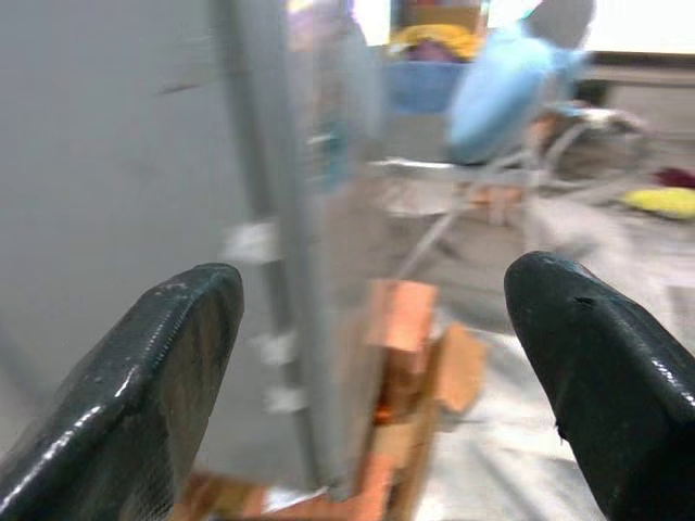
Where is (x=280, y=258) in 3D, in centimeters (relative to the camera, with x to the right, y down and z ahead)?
(-5.6, 0.0, 35.4)

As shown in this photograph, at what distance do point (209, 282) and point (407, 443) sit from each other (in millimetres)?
906

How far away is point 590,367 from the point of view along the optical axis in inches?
2.79

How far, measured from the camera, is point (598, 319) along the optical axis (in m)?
0.069

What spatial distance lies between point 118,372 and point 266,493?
67.9cm

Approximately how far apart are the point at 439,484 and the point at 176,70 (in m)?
0.854

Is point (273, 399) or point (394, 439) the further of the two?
point (394, 439)

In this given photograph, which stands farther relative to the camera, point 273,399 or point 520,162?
point 520,162

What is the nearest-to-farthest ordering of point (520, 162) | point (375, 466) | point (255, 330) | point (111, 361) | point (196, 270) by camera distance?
point (111, 361)
point (196, 270)
point (255, 330)
point (375, 466)
point (520, 162)

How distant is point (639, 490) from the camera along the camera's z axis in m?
0.063

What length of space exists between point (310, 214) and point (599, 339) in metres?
0.276

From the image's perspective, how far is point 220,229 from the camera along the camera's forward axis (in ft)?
1.134

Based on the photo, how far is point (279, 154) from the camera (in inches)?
11.71

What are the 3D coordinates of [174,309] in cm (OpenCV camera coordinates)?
(-2.8, 0.8, 6.9)

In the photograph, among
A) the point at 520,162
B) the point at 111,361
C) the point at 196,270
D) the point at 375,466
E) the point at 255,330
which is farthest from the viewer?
the point at 520,162

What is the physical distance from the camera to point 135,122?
0.995ft

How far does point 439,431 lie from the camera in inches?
37.25

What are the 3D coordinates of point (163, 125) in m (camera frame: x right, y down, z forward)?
(-0.127, -0.090, 0.299)

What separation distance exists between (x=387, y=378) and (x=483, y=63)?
2.629 feet

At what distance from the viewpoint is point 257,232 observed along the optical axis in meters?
0.341

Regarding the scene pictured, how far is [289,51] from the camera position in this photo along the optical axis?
26.4 cm

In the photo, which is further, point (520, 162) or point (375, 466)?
point (520, 162)

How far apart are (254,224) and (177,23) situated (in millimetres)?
139
